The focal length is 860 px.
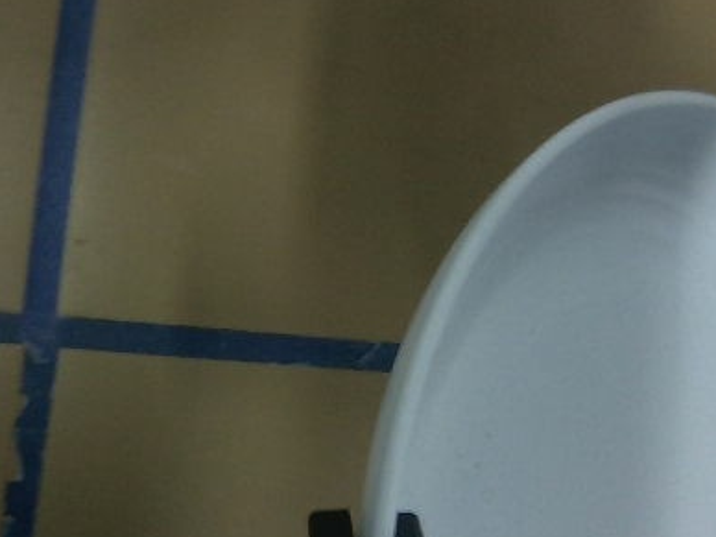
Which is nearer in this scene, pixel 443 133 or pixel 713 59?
pixel 443 133

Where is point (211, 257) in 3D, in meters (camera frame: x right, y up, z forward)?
(-0.046, 0.003, 0.263)

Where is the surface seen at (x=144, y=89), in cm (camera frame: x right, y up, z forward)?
(-6.3, 5.3, 25.0)

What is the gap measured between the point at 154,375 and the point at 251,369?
0.102 feet

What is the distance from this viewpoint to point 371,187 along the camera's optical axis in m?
0.277

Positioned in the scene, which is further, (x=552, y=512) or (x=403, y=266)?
(x=403, y=266)

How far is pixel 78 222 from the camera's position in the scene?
9.82 inches

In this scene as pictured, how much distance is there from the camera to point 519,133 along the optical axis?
290 mm

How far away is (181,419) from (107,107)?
0.099 m

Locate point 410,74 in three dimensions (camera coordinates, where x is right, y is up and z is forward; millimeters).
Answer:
(17, 62, 276)

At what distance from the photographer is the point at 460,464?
0.605ft

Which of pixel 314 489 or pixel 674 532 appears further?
pixel 314 489

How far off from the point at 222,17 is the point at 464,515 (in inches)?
6.26

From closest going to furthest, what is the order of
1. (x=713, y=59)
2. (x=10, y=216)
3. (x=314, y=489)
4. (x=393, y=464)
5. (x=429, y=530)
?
(x=393, y=464), (x=429, y=530), (x=10, y=216), (x=314, y=489), (x=713, y=59)

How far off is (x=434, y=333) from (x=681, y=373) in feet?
0.244

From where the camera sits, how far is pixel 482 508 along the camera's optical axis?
0.612ft

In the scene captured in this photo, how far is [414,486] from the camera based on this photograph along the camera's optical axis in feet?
0.594

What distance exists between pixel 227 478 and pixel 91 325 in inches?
2.62

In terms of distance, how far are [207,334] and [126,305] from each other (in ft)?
0.088

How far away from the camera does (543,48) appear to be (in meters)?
0.289

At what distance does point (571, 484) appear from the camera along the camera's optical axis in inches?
7.75

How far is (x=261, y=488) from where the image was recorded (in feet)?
0.913

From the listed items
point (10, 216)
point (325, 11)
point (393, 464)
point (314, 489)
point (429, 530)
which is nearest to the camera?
point (393, 464)
